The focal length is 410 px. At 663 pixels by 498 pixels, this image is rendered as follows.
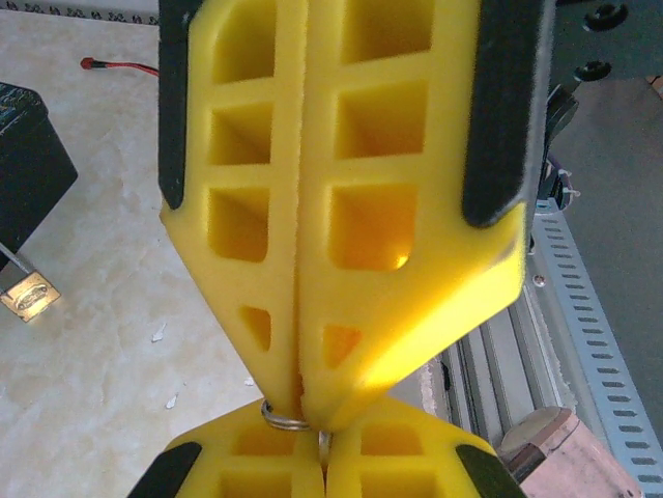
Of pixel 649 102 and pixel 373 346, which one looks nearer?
pixel 373 346

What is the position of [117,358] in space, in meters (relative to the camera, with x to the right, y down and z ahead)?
(-0.150, 0.076, 0.292)

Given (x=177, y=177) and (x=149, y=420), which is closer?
(x=177, y=177)

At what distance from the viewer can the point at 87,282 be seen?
32.3 cm

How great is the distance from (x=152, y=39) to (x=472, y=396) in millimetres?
554

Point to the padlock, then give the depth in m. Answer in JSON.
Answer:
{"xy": [30, 296], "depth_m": 0.292}

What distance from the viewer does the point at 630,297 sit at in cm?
37.3

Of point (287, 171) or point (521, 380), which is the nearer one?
point (287, 171)

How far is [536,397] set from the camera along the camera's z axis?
30.6 cm

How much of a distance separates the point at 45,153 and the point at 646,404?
0.525 m

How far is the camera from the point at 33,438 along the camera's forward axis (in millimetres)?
259

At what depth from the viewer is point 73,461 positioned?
254 mm

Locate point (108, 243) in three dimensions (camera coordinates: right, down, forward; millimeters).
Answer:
(-185, -8, 346)

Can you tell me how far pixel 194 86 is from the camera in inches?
2.27

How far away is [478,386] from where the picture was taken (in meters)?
0.308

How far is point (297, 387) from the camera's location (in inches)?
2.24

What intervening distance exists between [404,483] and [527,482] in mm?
214

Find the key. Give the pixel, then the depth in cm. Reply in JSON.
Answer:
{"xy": [323, 445], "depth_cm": 6.4}

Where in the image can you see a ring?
(281, 418)

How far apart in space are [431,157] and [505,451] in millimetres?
270
